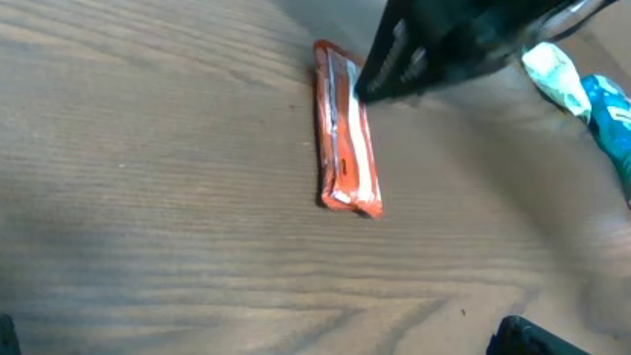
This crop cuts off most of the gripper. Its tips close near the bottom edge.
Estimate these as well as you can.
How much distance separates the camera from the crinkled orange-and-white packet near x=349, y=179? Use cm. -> The crinkled orange-and-white packet sits about 34.8 cm away.
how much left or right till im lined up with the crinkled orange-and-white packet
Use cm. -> Roughly 7.0 cm to the right for the crinkled orange-and-white packet.
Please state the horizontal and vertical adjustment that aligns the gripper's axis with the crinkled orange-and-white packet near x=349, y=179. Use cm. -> To line the gripper up with the crinkled orange-and-white packet near x=349, y=179 in its own frame, it should move 7.0 cm to the right and 8.6 cm down.
